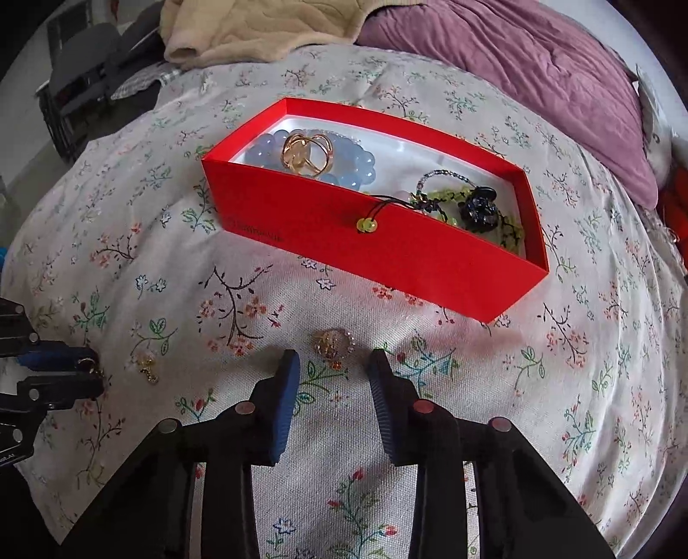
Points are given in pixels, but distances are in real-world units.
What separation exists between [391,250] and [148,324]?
0.139 meters

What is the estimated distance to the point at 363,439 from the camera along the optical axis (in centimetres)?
10.5

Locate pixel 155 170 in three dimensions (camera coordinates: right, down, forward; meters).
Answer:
(-0.170, -0.114, 0.186)

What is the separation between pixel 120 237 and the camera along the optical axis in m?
0.146

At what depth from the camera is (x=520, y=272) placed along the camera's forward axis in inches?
3.86

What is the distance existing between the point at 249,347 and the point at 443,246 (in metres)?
0.100

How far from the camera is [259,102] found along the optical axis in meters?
0.247

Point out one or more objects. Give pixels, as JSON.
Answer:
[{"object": "bedspread", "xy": [581, 387]}]

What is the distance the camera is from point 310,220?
124 mm

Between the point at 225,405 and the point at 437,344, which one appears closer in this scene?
the point at 225,405

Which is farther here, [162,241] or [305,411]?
[162,241]

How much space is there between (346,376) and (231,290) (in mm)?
75

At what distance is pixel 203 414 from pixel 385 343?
0.311 feet

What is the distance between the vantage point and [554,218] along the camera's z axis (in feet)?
0.600

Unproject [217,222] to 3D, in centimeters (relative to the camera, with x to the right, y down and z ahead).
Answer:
(-8.1, -4.6, 16.3)

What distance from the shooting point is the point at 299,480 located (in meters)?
0.095

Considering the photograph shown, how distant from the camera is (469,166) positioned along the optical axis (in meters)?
0.147
